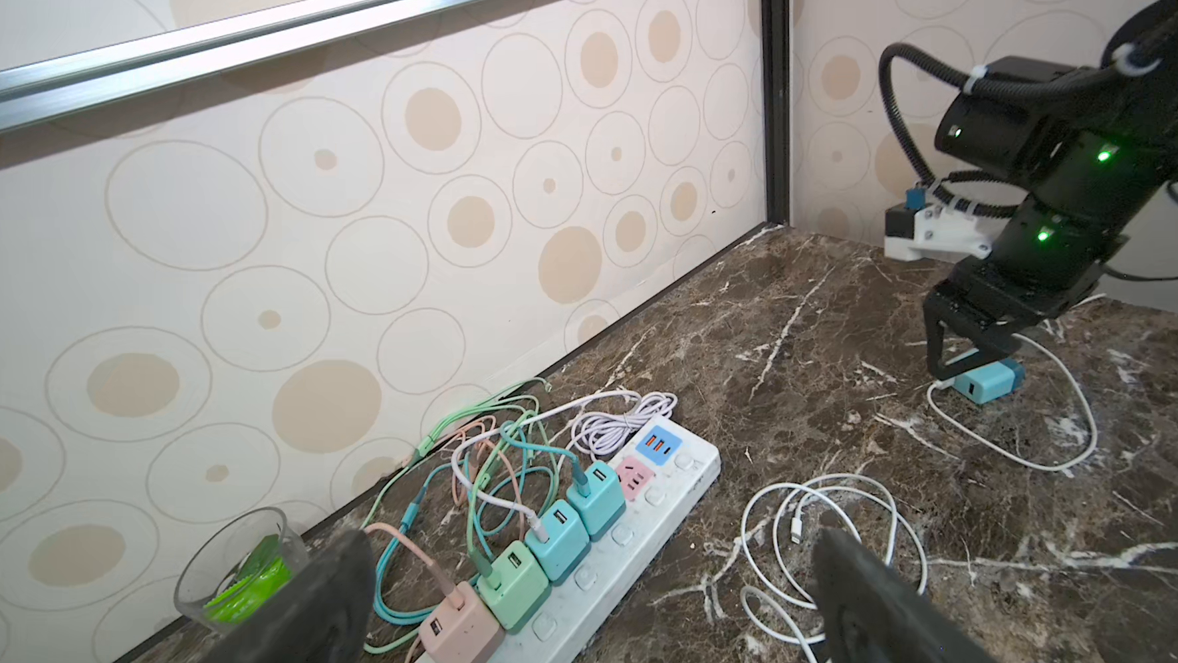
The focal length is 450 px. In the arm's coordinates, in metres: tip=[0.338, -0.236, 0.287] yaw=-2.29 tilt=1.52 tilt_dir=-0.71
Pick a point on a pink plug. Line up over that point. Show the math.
Pink plug: at (456, 633)
Spot straight below the gripper: below the picture
Offset right in the picture ~ -0.142 m
Offset up in the picture ~ 0.094 m
Picture right, in the arm's axes = (cos(yaw), sin(yaw)) = (cos(-2.29), sin(-2.29)) = (-0.659, -0.752)
Picture up, in the arm's axes = (-sin(yaw), cos(yaw)) = (0.752, -0.659)
Move = offset right * picture right + offset up * picture up = -0.142 * (-0.659, -0.752) + 0.094 * (0.752, -0.659) = (0.164, 0.045) m
New position = tip + move = (0.338, -0.236) + (0.164, 0.045) = (0.502, -0.191) m
Length of the move = sqrt(0.164**2 + 0.045**2) = 0.170 m
Lined up already (within 0.02 m)? 0.170 >= 0.02, so no
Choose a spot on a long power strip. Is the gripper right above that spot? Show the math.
Long power strip: at (584, 599)
Spot straight below the gripper: below the picture
Offset right in the picture ~ -0.067 m
Offset up in the picture ~ 0.126 m
Picture right, in the arm's axes = (cos(yaw), sin(yaw)) = (cos(-2.29), sin(-2.29)) = (-0.659, -0.752)
Picture up, in the arm's axes = (-sin(yaw), cos(yaw)) = (0.752, -0.659)
Move = offset right * picture right + offset up * picture up = -0.067 * (-0.659, -0.752) + 0.126 * (0.752, -0.659) = (0.139, -0.033) m
New position = tip + move = (0.338, -0.236) + (0.139, -0.033) = (0.477, -0.269) m
Length of the move = sqrt(0.139**2 + (-0.033)**2) = 0.143 m
Lined up (within 0.02 m)? 0.143 >= 0.02, so no
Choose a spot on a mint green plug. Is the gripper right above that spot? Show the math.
Mint green plug: at (515, 580)
Spot straight below the gripper: below the picture
Offset right in the picture ~ -0.105 m
Offset up in the picture ~ 0.120 m
Picture right, in the arm's axes = (cos(yaw), sin(yaw)) = (cos(-2.29), sin(-2.29)) = (-0.659, -0.752)
Picture up, in the arm's axes = (-sin(yaw), cos(yaw)) = (0.752, -0.659)
Move = offset right * picture right + offset up * picture up = -0.105 * (-0.659, -0.752) + 0.120 * (0.752, -0.659) = (0.159, 0.000) m
New position = tip + move = (0.338, -0.236) + (0.159, 0.000) = (0.497, -0.236) m
Length of the move = sqrt(0.159**2 + 0.000**2) = 0.159 m
Lined up (within 0.02 m)? 0.159 >= 0.02, so no
